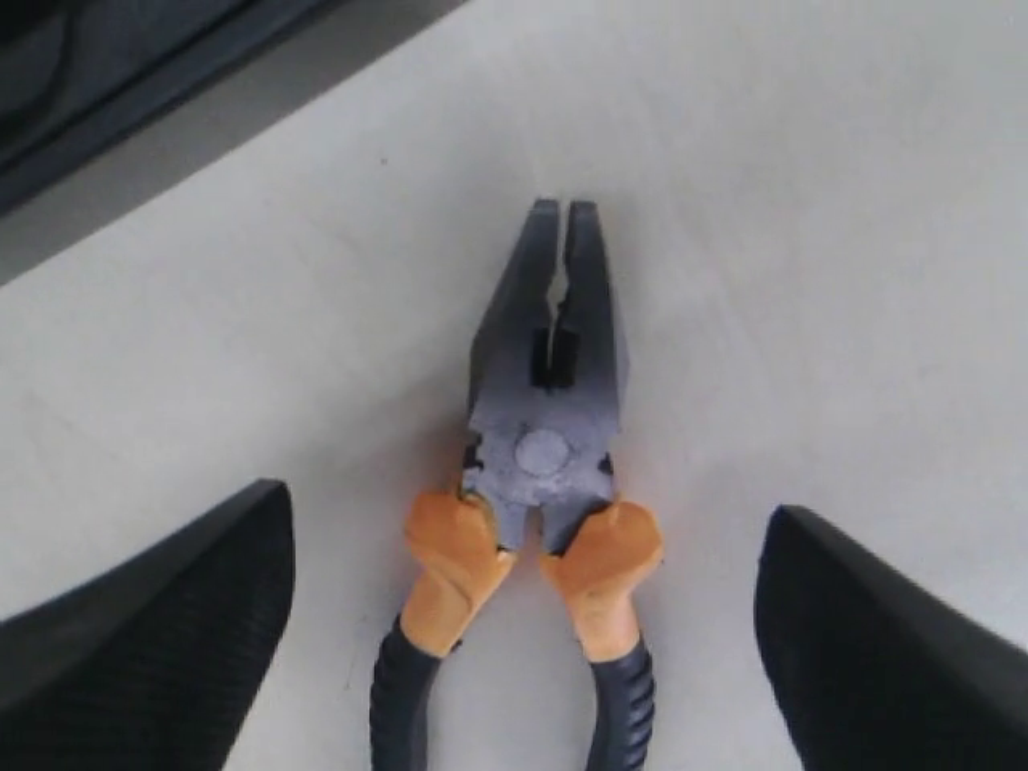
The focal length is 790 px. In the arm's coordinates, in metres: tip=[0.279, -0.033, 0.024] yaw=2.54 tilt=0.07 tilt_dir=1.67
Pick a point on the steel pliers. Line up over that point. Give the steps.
Steel pliers: at (546, 403)
Where the gripper would land: (515, 507)
Offset right in the picture: about 0.005 m
Offset up in the picture: about 0.019 m
Picture right, in the arm's axes = (cos(yaw), sin(yaw)) = (cos(2.54), sin(2.54)) = (-0.824, 0.566)
Picture up, in the arm's axes = (-sin(yaw), cos(yaw)) = (-0.566, -0.824)
Move = offset right * picture right + offset up * picture up = 0.005 * (-0.824, 0.566) + 0.019 * (-0.566, -0.824) = (-0.015, -0.013) m
New position = tip + move = (0.279, -0.033) + (-0.015, -0.013) = (0.264, -0.046) m
Distance to move = sqrt((-0.015)^2 + (-0.013)^2) = 0.01985 m
Already lined up (within 0.02 m)? 0.01985 < 0.02, so yes
